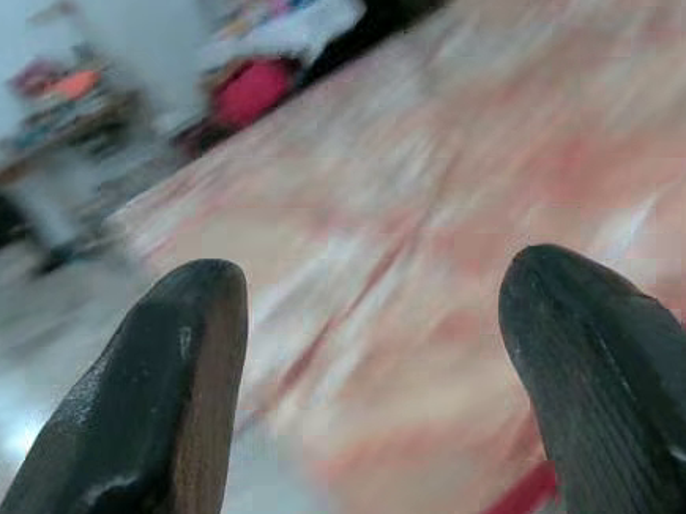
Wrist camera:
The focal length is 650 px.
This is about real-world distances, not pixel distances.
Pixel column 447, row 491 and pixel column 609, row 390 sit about 153 mm from each other.
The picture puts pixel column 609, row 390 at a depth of 77 mm.
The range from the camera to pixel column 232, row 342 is 90 mm.
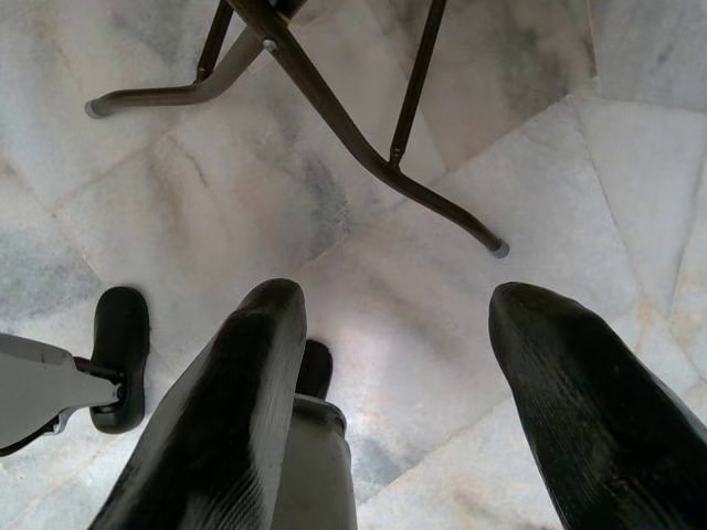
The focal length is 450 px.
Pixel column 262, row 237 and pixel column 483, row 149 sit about 355 mm from each other.
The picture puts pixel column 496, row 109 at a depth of 679 mm.
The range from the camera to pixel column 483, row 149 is 672 mm.
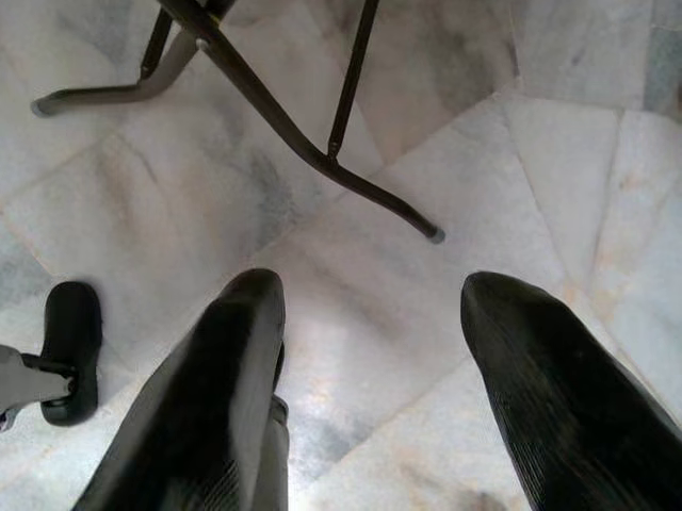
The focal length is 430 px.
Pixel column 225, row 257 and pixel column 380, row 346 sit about 272 mm from each other.
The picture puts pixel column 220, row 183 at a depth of 652 mm.
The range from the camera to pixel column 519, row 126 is 725 mm.
